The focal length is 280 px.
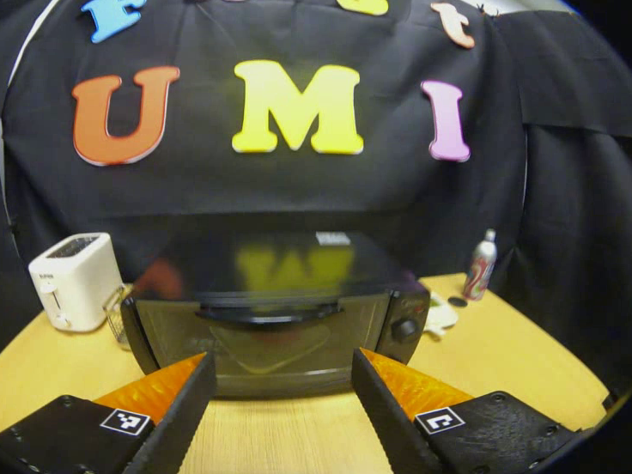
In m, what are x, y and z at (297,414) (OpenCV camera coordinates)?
(-0.017, 0.252, 0.276)

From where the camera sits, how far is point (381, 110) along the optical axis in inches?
25.14

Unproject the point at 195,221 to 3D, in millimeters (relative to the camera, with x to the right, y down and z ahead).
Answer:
(-277, -41, 589)

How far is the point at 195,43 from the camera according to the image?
474mm

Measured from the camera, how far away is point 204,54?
0.492 m

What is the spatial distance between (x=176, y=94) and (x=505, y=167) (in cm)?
103.0

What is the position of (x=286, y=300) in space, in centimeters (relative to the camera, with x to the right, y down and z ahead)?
(-2.6, 6.5, 24.0)

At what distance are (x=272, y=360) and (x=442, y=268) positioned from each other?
716mm

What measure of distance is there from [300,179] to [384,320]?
45.4 cm

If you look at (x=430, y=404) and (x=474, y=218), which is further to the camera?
(x=474, y=218)

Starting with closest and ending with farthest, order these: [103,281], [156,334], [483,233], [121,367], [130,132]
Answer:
[156,334], [121,367], [103,281], [130,132], [483,233]

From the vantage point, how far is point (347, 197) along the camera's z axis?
2.201 feet

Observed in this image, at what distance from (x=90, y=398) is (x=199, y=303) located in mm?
274

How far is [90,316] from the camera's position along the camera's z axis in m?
0.337

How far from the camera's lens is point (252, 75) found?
21.20 inches

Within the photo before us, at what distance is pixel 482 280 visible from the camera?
1.745 ft

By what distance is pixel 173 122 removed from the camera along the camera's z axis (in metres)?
0.521

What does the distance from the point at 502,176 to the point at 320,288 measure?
2.877 ft

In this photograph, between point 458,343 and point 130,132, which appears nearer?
point 458,343

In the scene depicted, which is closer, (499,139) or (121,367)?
(121,367)

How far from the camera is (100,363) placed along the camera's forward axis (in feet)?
0.933

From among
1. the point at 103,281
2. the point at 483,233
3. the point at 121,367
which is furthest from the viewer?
the point at 483,233

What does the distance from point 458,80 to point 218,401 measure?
106.7 cm
